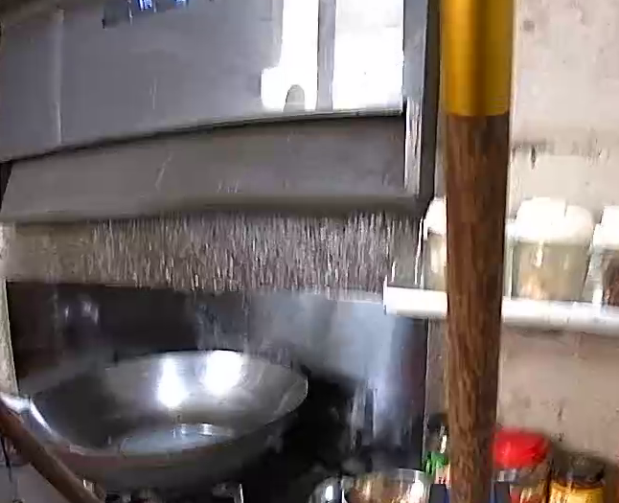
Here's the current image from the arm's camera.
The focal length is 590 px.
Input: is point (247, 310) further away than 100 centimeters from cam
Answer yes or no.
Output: no
